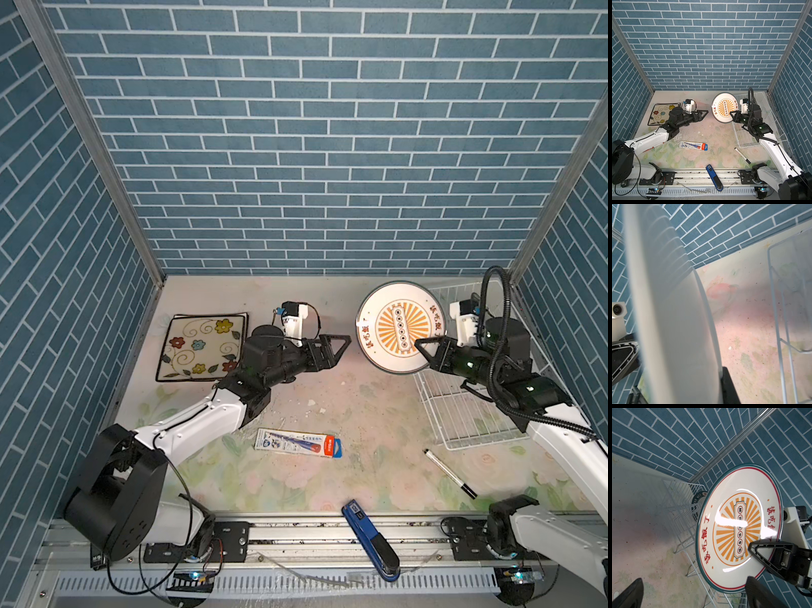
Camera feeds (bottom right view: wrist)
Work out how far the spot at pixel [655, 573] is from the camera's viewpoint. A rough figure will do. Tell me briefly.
The spot at pixel [655, 573] sits about 0.27 metres away.
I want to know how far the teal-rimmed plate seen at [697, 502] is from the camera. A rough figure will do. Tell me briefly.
0.56 metres or so.
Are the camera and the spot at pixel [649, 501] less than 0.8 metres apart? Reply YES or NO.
YES
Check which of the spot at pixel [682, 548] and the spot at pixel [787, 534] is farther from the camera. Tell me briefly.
The spot at pixel [682, 548] is the farther one.
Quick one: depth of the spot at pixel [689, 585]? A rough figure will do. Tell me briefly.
0.35 metres from the camera.
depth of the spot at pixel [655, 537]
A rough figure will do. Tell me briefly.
I'd say 0.33 metres.
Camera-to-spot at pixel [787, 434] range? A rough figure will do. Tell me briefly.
I'd say 0.63 metres.
